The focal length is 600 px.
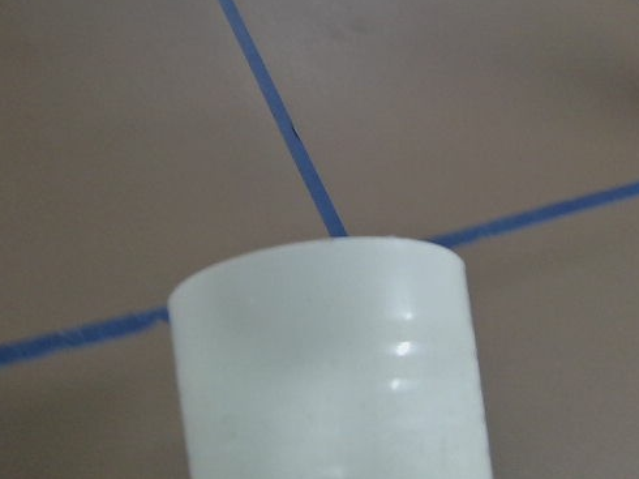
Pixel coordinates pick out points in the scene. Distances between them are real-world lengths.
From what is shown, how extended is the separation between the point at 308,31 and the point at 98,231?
0.681ft

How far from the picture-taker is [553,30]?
1.592 ft

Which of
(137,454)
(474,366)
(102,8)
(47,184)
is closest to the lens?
(474,366)

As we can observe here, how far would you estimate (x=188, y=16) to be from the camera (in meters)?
0.38

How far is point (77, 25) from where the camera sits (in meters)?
0.35

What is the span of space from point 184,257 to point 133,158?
0.214 ft

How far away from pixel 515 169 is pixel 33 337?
11.57 inches

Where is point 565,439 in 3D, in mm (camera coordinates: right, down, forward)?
(118, 96, 298)

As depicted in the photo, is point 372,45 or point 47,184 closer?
point 47,184

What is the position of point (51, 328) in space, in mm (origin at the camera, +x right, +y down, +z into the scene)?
(-116, 38, 258)

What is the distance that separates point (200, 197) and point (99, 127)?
69 millimetres

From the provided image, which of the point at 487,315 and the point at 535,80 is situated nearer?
the point at 487,315

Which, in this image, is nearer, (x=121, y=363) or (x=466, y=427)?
(x=466, y=427)

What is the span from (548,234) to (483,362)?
4.03 inches

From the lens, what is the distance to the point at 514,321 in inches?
12.81

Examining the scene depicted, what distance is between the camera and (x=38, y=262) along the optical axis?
27.2 centimetres

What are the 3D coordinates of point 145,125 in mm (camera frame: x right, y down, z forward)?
(-96, -63, 329)

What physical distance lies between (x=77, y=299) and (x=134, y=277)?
0.03 metres

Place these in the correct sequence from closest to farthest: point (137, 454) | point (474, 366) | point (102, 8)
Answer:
point (474, 366) < point (137, 454) < point (102, 8)

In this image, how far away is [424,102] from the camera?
0.40 meters

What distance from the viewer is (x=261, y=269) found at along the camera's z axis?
0.355 ft

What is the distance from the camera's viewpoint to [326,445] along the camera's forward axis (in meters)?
0.10

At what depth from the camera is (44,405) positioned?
24.2cm
